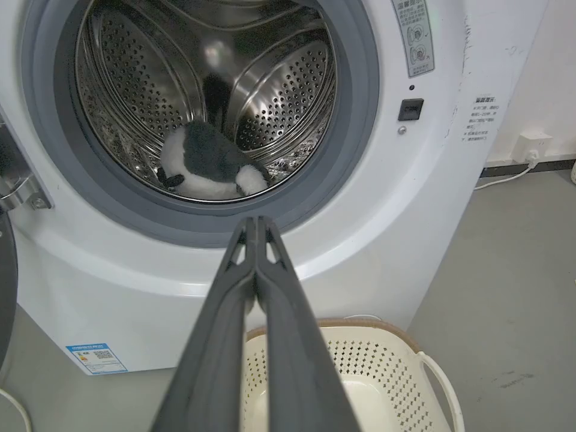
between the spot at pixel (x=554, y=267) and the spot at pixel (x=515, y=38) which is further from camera The spot at pixel (x=554, y=267)
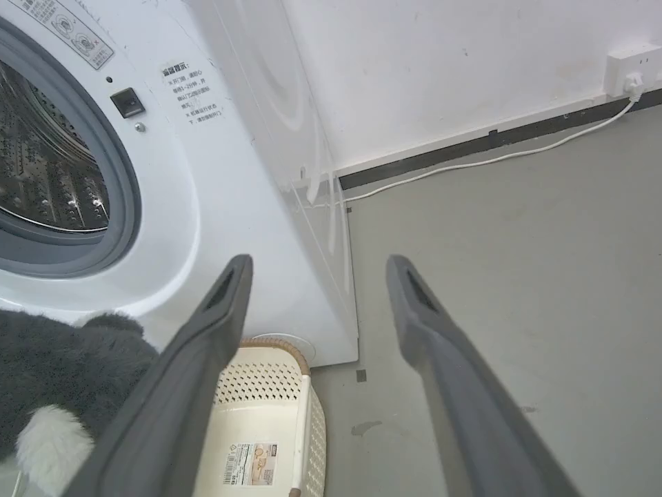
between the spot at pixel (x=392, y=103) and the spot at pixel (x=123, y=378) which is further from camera The spot at pixel (x=392, y=103)
